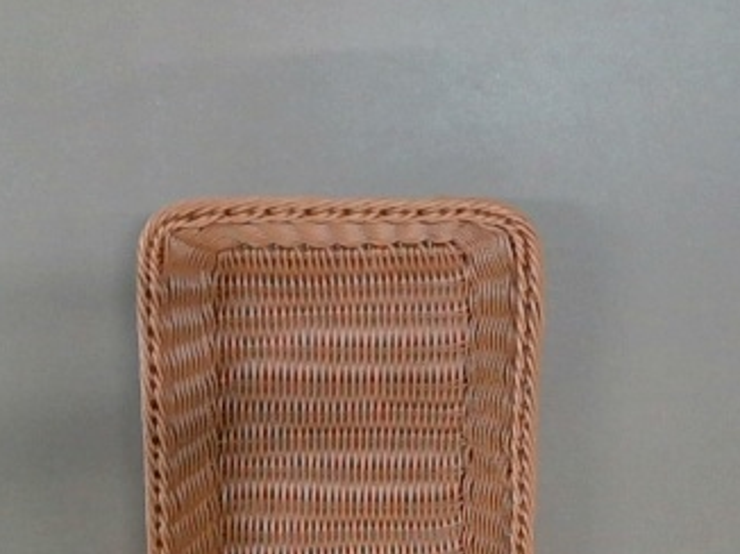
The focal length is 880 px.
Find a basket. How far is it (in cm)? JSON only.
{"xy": [339, 350], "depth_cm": 59.3}
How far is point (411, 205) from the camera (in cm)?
52.3
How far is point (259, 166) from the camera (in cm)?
57.9
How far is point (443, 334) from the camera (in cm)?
59.0
